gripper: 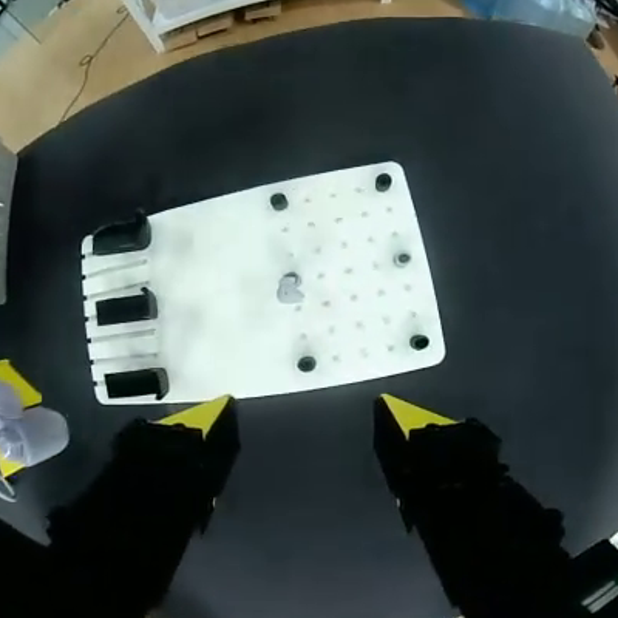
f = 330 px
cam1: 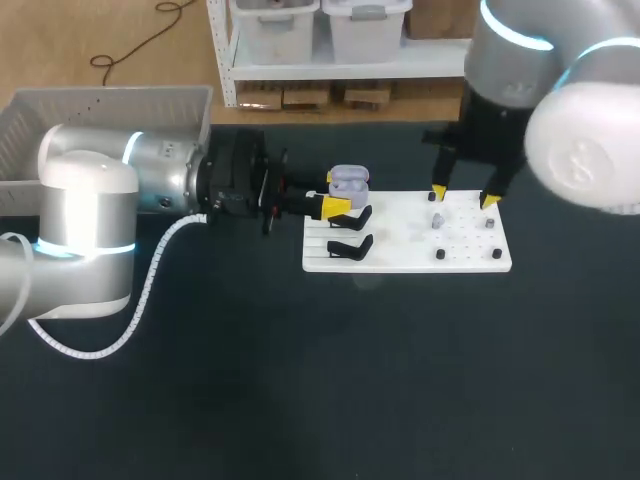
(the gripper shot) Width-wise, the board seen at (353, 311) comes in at 159 mm.
